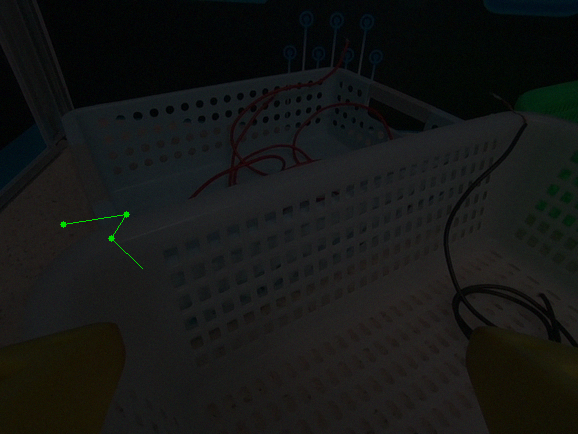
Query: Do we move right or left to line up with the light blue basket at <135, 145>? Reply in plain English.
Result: Left, judging by the image.
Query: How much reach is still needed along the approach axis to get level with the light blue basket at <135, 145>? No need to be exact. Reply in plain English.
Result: It's 242 mm.
